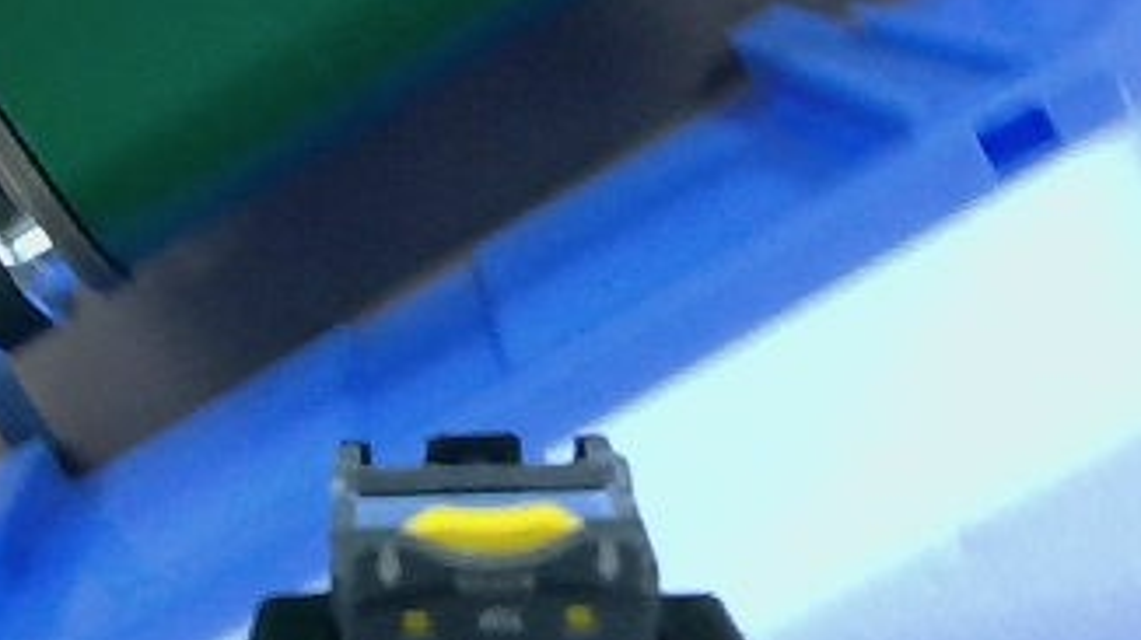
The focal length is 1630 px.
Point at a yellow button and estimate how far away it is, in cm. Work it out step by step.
Position in the image: (481, 533)
Opposite edges: (407, 531), (575, 531)
Span in pixels = 575 - 407 = 168 px
Actual span ≈ 1.5 cm
Distance = focal length * actual span / span in pixels = 1630 * 1.5 / 168 = 14.6 cm
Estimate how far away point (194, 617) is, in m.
0.24
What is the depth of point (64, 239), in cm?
29.3
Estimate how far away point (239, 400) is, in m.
0.35
